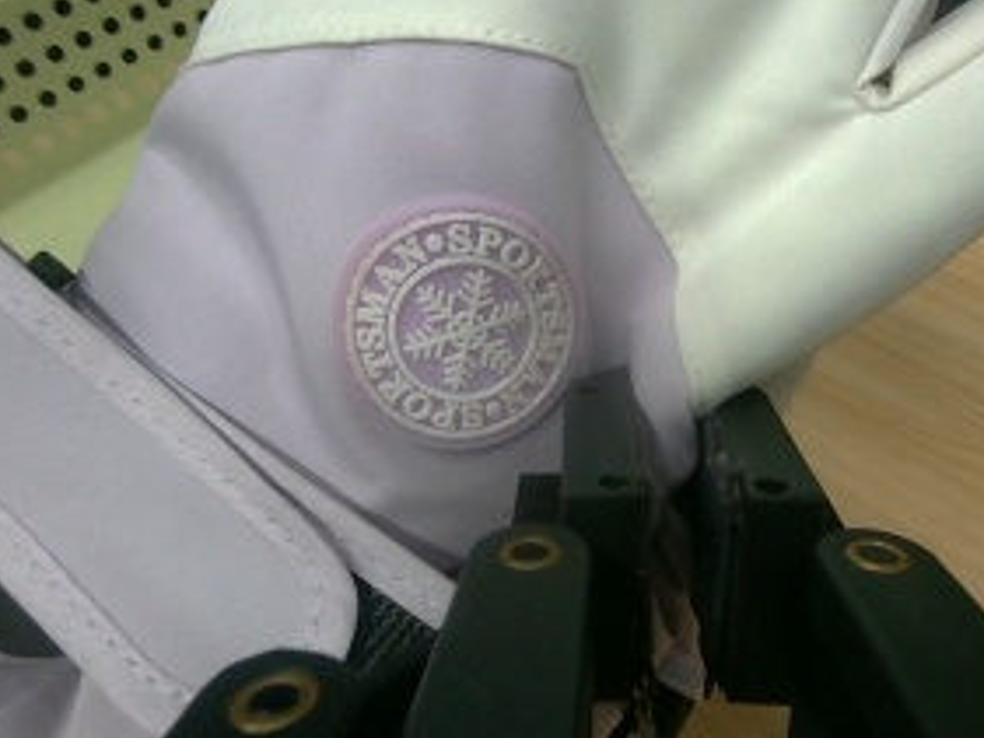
Q1. distance camera the snowflake badge
(A) 1 centimeter
(B) 2 centimeters
(C) 9 centimeters
(D) 4 centimeters
A1. (C)

Q2. Width across the snowflake badge, please.
(A) 3 centimeters
(B) 5 centimeters
A2. (A)

Q3. Range to the top glove?
(A) 14 centimeters
(B) 8 centimeters
A3. (B)

